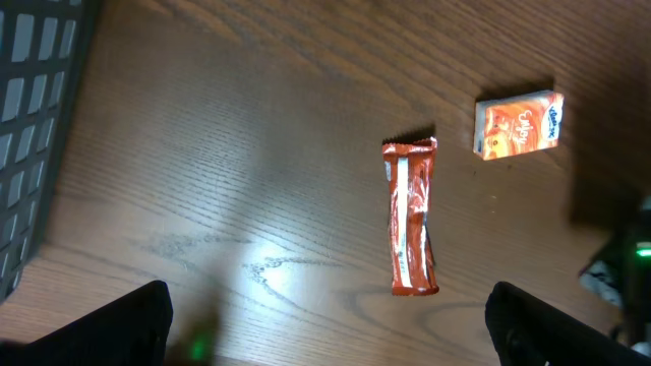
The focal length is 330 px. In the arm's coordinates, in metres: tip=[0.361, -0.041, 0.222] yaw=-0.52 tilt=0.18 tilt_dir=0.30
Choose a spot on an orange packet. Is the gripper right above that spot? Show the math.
Orange packet: pixel (516, 121)
Going straight down, the gripper lands at: (296, 141)
Error right in the picture ≈ 0.197 m
Error up in the picture ≈ 0.025 m
Picture right, in the arm's axes = (cos(yaw), sin(yaw)) = (cos(-0.52), sin(-0.52)) = (0.868, -0.497)
Picture up, in the arm's axes = (-sin(yaw), cos(yaw)) = (0.497, 0.868)
Move = error right · picture right + error up · picture up = 0.197 · (0.868, -0.497) + 0.025 · (0.497, 0.868) = (0.183, -0.076) m
Goal = tip + move = (0.361, -0.041) + (0.183, -0.076) = (0.544, -0.117) m
Length of the move = √(0.183² + (-0.076)²) = 0.198 m
Lined up (within 0.02 m)? 0.198 ≥ 0.02, so no
